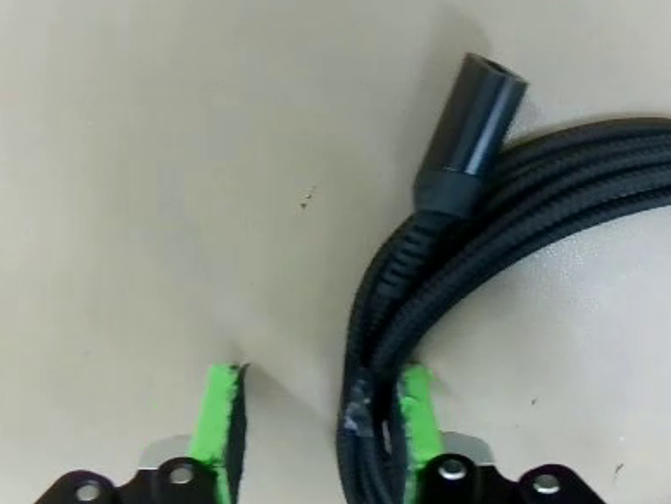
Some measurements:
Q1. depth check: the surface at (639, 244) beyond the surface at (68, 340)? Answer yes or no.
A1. no

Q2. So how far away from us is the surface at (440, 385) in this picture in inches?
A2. 6in

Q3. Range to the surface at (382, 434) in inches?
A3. 6in

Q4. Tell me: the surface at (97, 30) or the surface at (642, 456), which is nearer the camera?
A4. the surface at (97, 30)

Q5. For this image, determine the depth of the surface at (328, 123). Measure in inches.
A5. 5in

